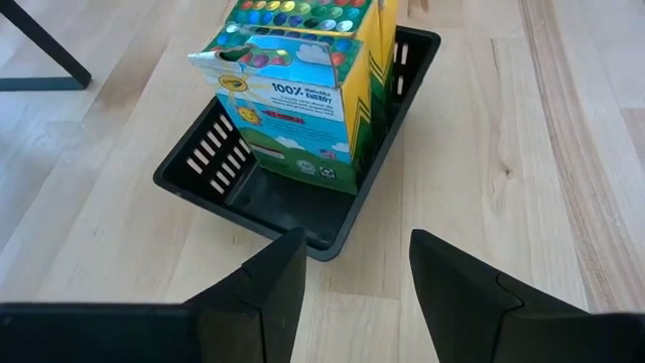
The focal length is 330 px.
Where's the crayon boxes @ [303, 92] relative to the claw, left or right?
left
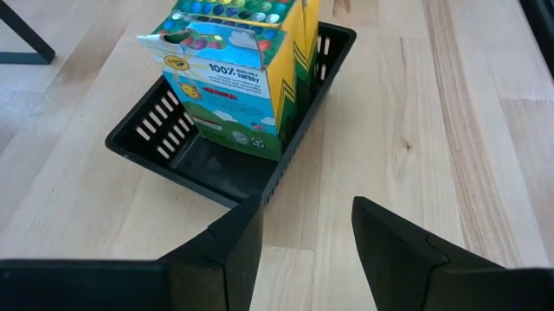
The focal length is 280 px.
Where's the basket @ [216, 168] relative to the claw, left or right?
left
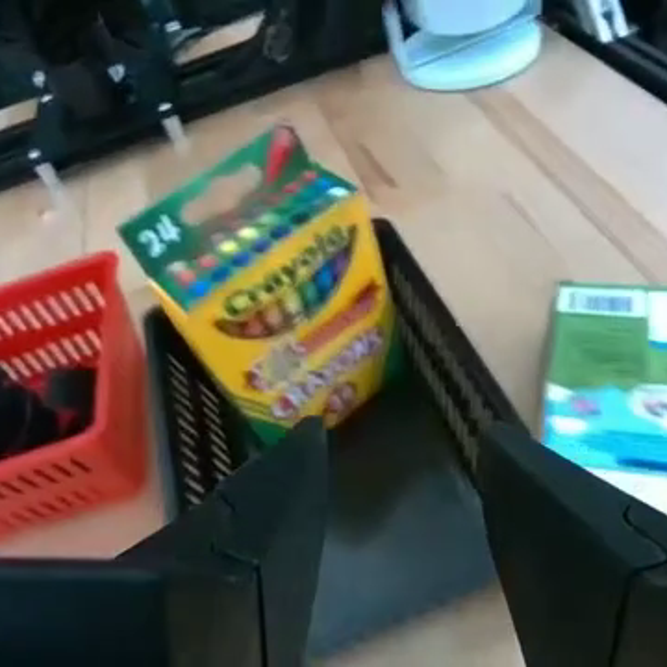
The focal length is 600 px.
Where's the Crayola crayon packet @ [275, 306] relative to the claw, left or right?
left
